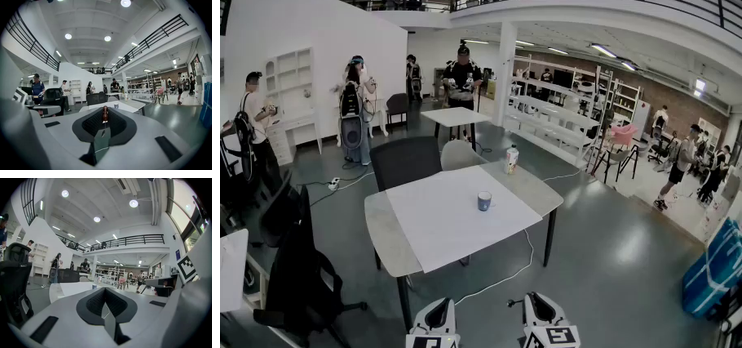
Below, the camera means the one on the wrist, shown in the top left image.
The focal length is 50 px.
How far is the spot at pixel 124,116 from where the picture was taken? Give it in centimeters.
roughly 6.6 centimeters
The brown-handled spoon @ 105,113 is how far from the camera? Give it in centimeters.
roughly 9.8 centimeters
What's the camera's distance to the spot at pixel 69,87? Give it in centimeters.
roughly 343.3 centimeters
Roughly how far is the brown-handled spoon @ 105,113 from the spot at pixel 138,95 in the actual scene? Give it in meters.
roughly 4.494 meters
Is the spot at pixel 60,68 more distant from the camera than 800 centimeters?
no
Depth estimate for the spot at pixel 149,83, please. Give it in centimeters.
roughly 236.7 centimeters
